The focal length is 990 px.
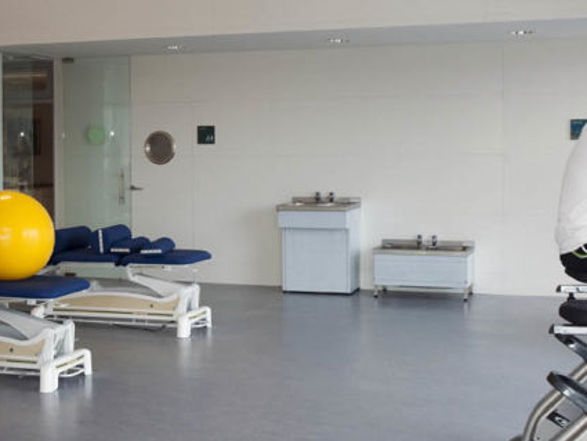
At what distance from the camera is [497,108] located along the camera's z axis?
949 centimetres

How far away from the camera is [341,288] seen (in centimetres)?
954

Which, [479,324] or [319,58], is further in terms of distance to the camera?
[319,58]

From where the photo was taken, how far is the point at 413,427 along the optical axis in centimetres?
525

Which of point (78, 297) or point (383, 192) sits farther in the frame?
point (383, 192)

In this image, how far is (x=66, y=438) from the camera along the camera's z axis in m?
4.95

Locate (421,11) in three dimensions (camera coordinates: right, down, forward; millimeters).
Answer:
(1014, -1666, 8000)

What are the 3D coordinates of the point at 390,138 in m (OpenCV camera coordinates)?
(0.93, -0.80, 9.84)

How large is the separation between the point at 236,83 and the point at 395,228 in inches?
86.4

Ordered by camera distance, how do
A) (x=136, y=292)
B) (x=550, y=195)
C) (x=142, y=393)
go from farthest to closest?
(x=550, y=195), (x=136, y=292), (x=142, y=393)

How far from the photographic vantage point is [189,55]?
10.3m

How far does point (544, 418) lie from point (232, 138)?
603 cm

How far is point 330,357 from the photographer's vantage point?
6887 mm

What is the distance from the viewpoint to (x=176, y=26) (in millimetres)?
8540

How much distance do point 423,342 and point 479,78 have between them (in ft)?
10.4

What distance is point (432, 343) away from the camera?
7346mm

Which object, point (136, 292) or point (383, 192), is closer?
point (136, 292)

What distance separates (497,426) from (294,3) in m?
4.26

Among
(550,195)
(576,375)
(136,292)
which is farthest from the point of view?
(550,195)

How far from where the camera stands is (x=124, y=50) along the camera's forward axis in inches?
378

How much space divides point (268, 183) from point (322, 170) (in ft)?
1.89

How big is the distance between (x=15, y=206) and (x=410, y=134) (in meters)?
4.90

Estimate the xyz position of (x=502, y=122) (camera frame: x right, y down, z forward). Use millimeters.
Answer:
(1934, -923, 9495)
